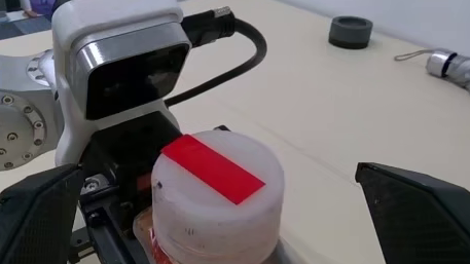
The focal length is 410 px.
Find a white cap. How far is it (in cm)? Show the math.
Position in the image: (213, 235)
Edges: (153, 195), (281, 210)
Apparent size = √((281 − 153)² + (210 − 195)²) = 129 px
Physical size ≈ 3.9 cm
Depth = focal length × physical size ÷ apparent size = 410 × 3.9 ÷ 129 = 12.4 cm
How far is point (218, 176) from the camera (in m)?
0.123
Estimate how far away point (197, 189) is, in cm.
12.0
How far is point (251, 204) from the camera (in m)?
0.115
